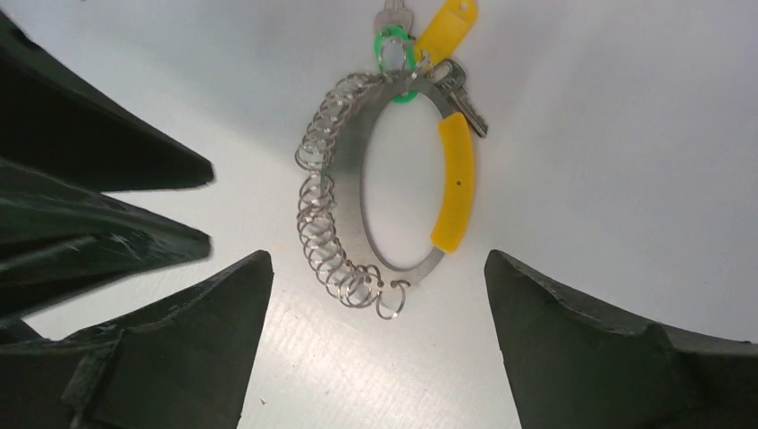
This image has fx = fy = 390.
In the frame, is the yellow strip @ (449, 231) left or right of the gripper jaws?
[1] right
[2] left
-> [1] right
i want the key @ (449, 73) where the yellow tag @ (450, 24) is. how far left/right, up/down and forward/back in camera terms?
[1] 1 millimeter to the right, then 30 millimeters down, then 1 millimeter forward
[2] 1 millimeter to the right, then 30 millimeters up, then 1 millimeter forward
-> [2] 1 millimeter to the right, then 30 millimeters up, then 1 millimeter forward
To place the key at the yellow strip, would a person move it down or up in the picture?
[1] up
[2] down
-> [2] down
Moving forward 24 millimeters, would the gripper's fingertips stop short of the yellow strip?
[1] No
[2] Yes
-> [2] Yes
